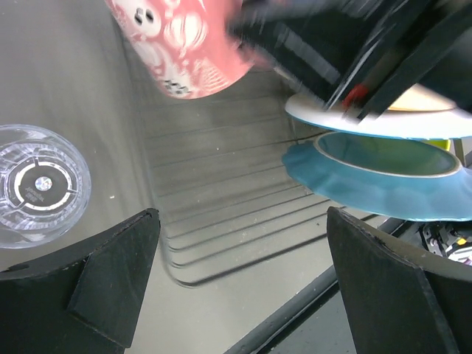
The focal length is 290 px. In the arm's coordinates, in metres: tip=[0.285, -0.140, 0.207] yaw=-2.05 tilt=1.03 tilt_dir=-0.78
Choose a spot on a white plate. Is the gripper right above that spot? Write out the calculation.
White plate: pixel (446, 125)
Going straight down, the gripper lands at: (169, 208)
Error right in the picture ≈ 0.181 m
Error up in the picture ≈ 0.067 m
Picture right, in the arm's axes = (cos(yaw), sin(yaw)) = (cos(-2.05), sin(-2.05)) = (-0.461, -0.887)
Picture up, in the arm's axes = (-sin(yaw), cos(yaw)) = (0.887, -0.461)
Move = error right × picture right + error up × picture up = 0.181 × (-0.461, -0.887) + 0.067 × (0.887, -0.461) = (-0.024, -0.191) m
Target = tip + move = (0.285, -0.140) + (-0.024, -0.191) = (0.261, -0.331) m
Length of the move = √((-0.024)² + (-0.191)²) = 0.193 m
Lined up (within 0.02 m)? 0.193 ≥ 0.02, so no
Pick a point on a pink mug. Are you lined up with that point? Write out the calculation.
Pink mug: pixel (179, 37)
Going straight down, the gripper lands at: (169, 208)
Error right in the picture ≈ -0.027 m (as if seen from straight overhead; perspective puts the point's pixel right of the landing spot)
Error up in the picture ≈ 0.106 m
Picture right, in the arm's axes = (cos(yaw), sin(yaw)) = (cos(-2.05), sin(-2.05)) = (-0.461, -0.887)
Picture up, in the arm's axes = (-sin(yaw), cos(yaw)) = (0.887, -0.461)
Move = error right × picture right + error up × picture up = -0.027 × (-0.461, -0.887) + 0.106 × (0.887, -0.461) = (0.106, -0.025) m
Target = tip + move = (0.285, -0.140) + (0.106, -0.025) = (0.391, -0.165) m
Length of the move = √(0.106² + (-0.025)²) = 0.109 m
Lined up (within 0.02 m)? 0.109 ≥ 0.02, so no
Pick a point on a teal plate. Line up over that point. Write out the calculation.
Teal plate: pixel (408, 180)
Going straight down, the gripper lands at: (169, 208)
Error right in the picture ≈ 0.159 m
Error up in the picture ≈ 0.023 m
Picture right, in the arm's axes = (cos(yaw), sin(yaw)) = (cos(-2.05), sin(-2.05)) = (-0.461, -0.887)
Picture up, in the arm's axes = (-sin(yaw), cos(yaw)) = (0.887, -0.461)
Move = error right × picture right + error up × picture up = 0.159 × (-0.461, -0.887) + 0.023 × (0.887, -0.461) = (-0.053, -0.152) m
Target = tip + move = (0.285, -0.140) + (-0.053, -0.152) = (0.232, -0.292) m
Length of the move = √((-0.053)² + (-0.152)²) = 0.161 m
Lined up before moving (within 0.02 m)? 0.161 ≥ 0.02, so no
